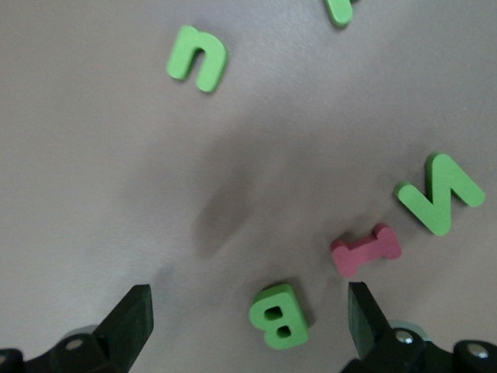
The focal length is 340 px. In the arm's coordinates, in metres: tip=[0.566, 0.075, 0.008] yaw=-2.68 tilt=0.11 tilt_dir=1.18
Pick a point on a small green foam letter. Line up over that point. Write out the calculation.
Small green foam letter: pixel (191, 41)
Where the gripper would land: (253, 276)
Error right in the image ~ -0.024 m
Error up in the image ~ 0.117 m
Image right, in the arm's axes = (cos(yaw), sin(yaw)) = (cos(-2.68), sin(-2.68)) = (-0.895, -0.445)
Image up, in the arm's axes = (-sin(yaw), cos(yaw)) = (0.445, -0.895)
Move = error right * image right + error up * image up = -0.024 * (-0.895, -0.445) + 0.117 * (0.445, -0.895) = (0.074, -0.094) m
Target = tip + move = (0.566, 0.075) + (0.074, -0.094) = (0.640, -0.019) m
Distance to move = sqrt(0.074**2 + (-0.094)**2) = 0.120 m
Lined up to begin with (within 0.02 m)? 0.120 >= 0.02, so no
